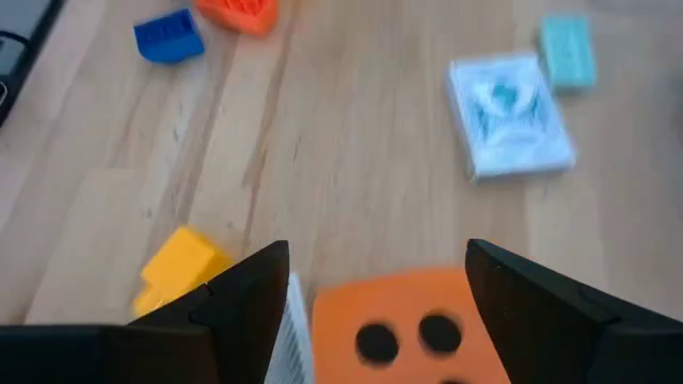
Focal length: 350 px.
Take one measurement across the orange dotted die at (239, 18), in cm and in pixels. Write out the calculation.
Actual size ≈ 6.3 cm
Opposite edges: (206, 18), (276, 18)
Apparent size = 276 − 206 = 70 px
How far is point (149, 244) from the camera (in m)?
0.241
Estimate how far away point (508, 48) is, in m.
0.279
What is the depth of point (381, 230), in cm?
23.3
